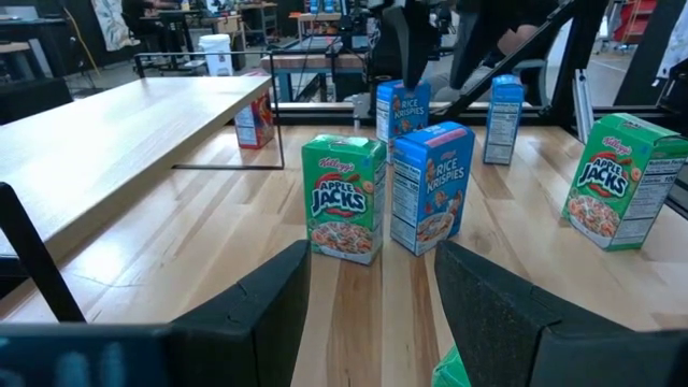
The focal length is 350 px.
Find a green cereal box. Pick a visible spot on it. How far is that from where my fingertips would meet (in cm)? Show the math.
Where the fingertips would meet: pixel (378, 257), depth ≈ 11.0 cm
Green cereal box: pixel (636, 152), depth ≈ 32.2 cm
Ahead = object depth − fingertip depth = 32.2 − 11.0 = 21.2 cm
Right of the fingertips ≈ 26.2 cm
Down from the fingertips ≈ -6.1 cm
Total distance = √(ahead² + right² + down²) = √(21.2² + 26.2² + (-6.1)²) = 34.3 cm
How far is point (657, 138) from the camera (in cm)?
30.8
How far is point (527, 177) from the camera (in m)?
0.512
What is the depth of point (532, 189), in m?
0.483
